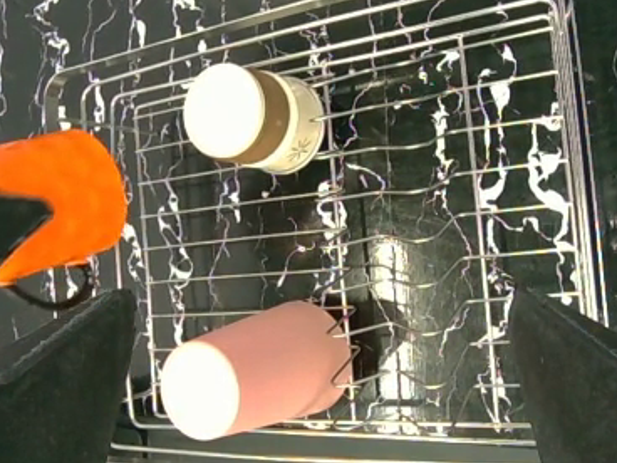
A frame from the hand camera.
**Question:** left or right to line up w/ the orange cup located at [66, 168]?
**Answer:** I'd say left.

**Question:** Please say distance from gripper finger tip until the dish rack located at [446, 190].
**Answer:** Distance is 0.363 m.

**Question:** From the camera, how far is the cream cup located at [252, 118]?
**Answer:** Around 0.440 m.

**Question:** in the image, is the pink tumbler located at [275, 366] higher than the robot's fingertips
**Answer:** No.

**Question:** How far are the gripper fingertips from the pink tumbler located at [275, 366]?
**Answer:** 0.292 m, roughly.

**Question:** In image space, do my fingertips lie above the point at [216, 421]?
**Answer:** Yes.

